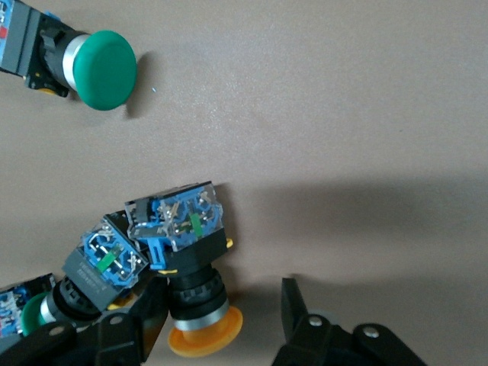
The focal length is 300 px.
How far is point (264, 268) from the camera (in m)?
0.163
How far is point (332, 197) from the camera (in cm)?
15.3
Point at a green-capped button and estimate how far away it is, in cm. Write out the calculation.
Position in the image: (105, 64)
Edge pixels: (105, 30), (105, 110)
Apparent size = 110 - 30 = 80 px
Real size: about 3.8 cm
Depth = focal length * real size / apparent size = 300 * 3.8 / 80 = 14.2 cm
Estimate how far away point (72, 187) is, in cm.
18.0
